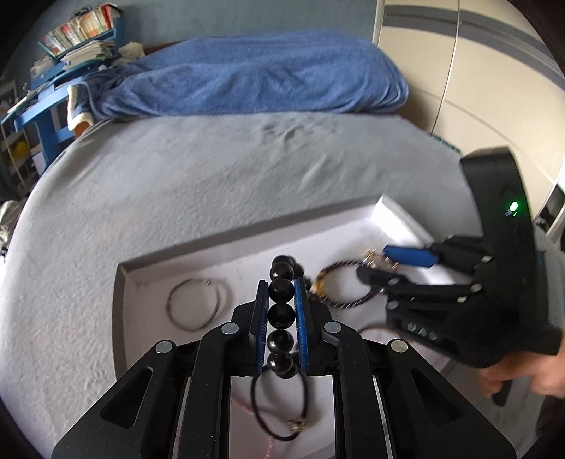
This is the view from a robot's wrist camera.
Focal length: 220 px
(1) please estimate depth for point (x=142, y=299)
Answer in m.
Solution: 0.162 m
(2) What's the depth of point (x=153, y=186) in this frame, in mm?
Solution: 289 mm
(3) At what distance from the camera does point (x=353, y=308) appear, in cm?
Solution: 17.6 cm
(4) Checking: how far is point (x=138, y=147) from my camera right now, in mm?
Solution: 398 mm
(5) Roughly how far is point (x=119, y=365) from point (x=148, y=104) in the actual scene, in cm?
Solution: 77.7 cm
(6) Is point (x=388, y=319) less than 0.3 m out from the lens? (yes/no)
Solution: Yes
